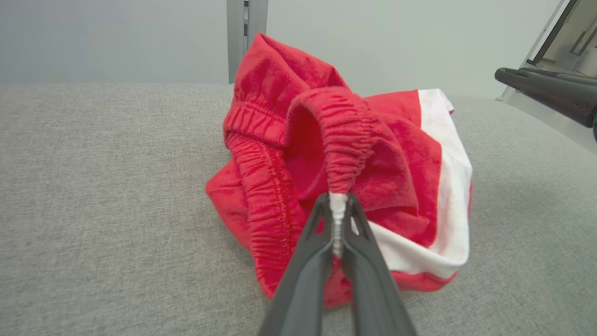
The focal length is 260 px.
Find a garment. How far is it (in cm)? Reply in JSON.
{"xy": [342, 140], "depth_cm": 9.2}
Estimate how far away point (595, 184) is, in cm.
33.2
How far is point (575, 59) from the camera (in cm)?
328.2
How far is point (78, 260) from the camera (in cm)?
12.3
